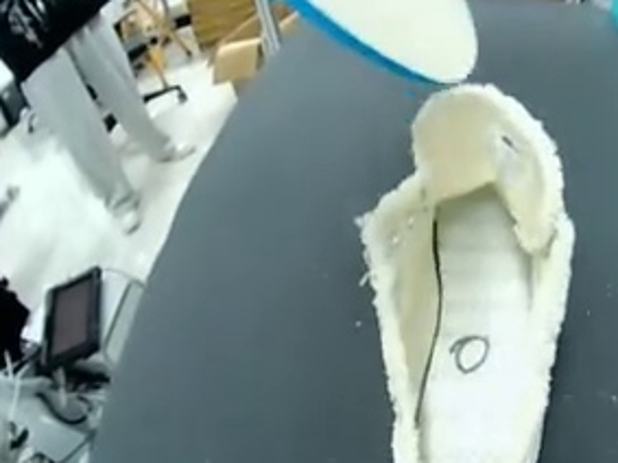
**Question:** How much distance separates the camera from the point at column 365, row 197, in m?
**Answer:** Depth: 0.375 m.

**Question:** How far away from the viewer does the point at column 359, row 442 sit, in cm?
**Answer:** The point at column 359, row 442 sits about 24.5 cm away.

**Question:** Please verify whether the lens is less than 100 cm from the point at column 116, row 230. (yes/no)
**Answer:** no

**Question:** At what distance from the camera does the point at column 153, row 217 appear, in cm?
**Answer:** Maybe 184.6 cm.

